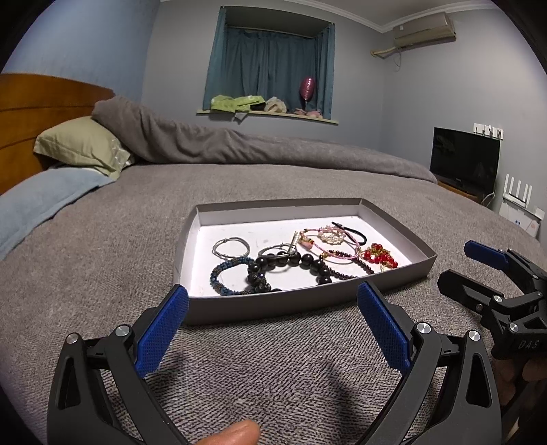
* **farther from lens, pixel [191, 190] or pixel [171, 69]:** pixel [171, 69]
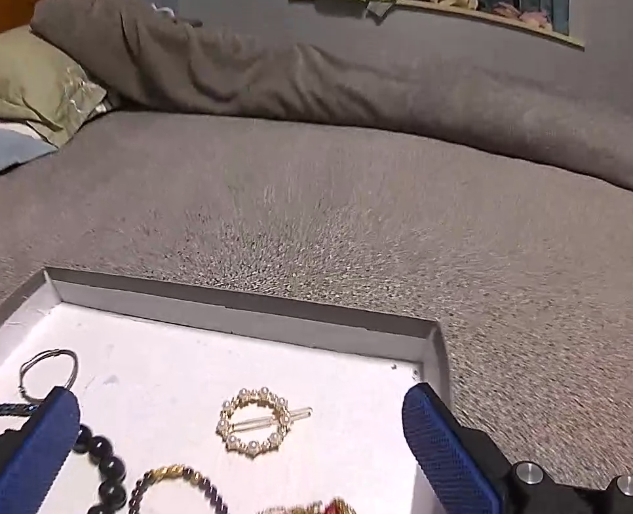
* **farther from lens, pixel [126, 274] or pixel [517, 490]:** pixel [126, 274]
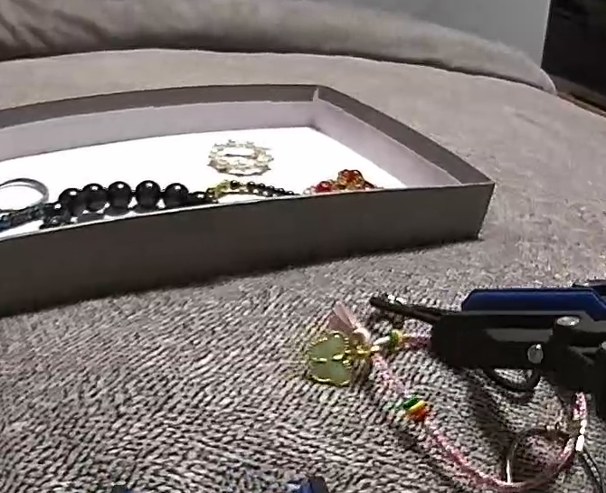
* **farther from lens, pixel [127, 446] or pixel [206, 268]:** pixel [206, 268]
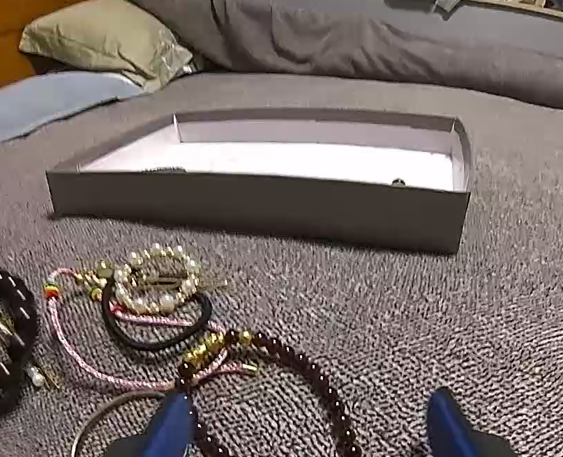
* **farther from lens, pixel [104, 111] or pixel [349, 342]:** pixel [104, 111]
